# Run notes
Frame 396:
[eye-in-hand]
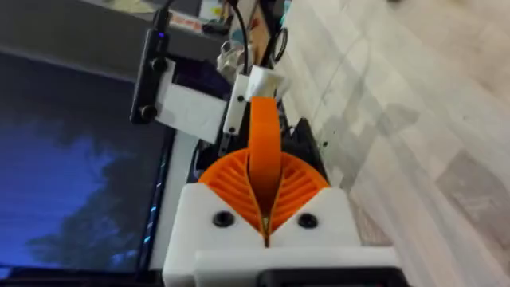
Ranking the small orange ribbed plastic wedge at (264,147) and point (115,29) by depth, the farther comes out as point (115,29).
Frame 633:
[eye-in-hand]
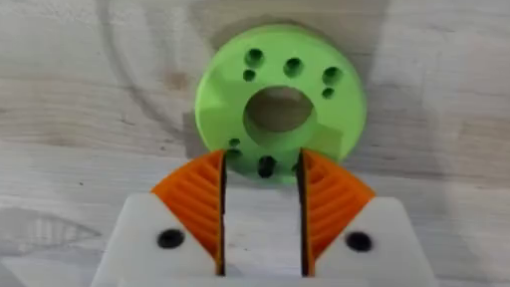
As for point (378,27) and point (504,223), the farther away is point (504,223).
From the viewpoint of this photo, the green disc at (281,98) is 8.1 in away.
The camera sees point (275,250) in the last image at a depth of 10.6 in.
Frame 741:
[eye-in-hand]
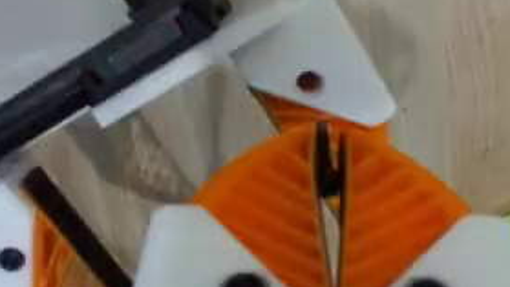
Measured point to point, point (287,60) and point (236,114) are 7.9 in apart.
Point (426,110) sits 16.6 in from the camera.
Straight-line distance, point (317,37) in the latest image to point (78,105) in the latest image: 3.3 in.
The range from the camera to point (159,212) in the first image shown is 90.2 in.
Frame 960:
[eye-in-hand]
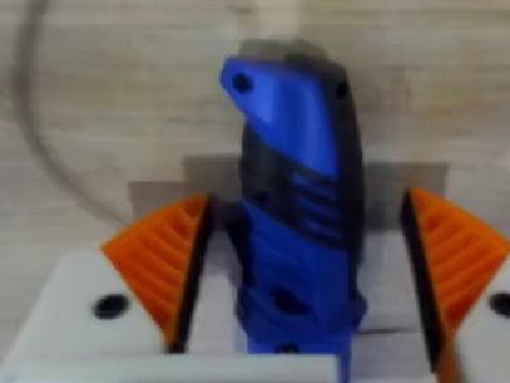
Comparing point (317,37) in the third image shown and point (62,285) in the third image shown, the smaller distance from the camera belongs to point (317,37) in the third image shown.
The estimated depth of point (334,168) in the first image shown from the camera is 18.3 in.
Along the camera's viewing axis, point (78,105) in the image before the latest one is 9.1 in out.
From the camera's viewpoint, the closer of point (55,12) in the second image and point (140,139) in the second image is point (55,12) in the second image.
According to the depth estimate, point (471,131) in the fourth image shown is 7.5 in from the camera.
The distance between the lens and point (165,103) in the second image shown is 8.4 in.
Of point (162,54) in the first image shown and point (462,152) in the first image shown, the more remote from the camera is point (162,54) in the first image shown.
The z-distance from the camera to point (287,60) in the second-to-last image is 8.9 in.
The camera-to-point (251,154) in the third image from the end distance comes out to 8.4 in.
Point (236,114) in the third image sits 16.7 in from the camera.
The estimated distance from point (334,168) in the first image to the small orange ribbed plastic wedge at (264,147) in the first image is 12.6 in.
